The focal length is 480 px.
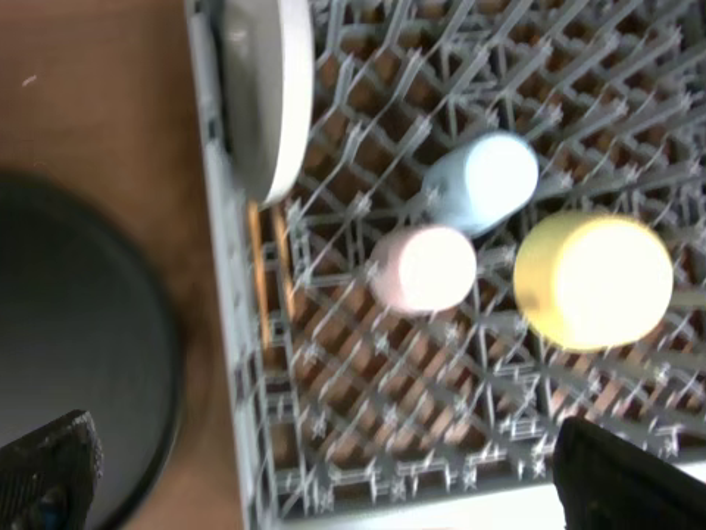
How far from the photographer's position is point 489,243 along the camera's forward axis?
45.1cm

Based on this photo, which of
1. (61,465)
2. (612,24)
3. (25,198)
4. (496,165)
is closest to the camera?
(61,465)

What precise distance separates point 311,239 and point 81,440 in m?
0.343

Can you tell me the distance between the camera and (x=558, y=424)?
0.442 m

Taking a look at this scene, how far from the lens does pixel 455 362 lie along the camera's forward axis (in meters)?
0.443

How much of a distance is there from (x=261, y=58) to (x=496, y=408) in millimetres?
354

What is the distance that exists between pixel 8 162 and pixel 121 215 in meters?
0.115

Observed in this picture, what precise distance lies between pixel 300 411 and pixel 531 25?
42.6cm

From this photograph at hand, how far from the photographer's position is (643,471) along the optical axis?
0.239 feet

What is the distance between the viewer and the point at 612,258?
376 millimetres

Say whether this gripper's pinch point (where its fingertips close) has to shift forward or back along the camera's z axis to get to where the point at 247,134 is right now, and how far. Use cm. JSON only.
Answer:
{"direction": "forward", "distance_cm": 24.3}

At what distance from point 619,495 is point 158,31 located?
0.500 metres

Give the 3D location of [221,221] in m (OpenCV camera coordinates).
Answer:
(-0.095, -0.031, 0.337)

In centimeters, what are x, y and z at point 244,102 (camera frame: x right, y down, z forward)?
(-7.7, -11.6, 33.5)

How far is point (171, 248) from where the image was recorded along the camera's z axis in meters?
0.429

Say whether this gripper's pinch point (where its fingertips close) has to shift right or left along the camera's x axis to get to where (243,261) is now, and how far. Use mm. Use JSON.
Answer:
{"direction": "left", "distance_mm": 85}

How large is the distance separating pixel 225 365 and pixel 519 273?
269 millimetres

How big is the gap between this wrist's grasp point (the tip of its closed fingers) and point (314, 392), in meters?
0.344

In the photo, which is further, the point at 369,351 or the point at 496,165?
the point at 369,351

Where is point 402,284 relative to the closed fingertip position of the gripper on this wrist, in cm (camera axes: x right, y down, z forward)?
(4.1, -2.0, 25.0)

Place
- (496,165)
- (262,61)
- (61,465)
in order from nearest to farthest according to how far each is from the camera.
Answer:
(61,465), (262,61), (496,165)

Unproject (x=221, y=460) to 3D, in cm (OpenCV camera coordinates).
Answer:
(-11.8, 17.5, 42.1)

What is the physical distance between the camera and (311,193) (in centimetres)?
43.0

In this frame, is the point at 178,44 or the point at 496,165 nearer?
the point at 496,165

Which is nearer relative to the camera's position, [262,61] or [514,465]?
[262,61]

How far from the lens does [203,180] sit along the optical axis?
0.436 m

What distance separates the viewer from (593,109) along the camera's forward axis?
1.504ft
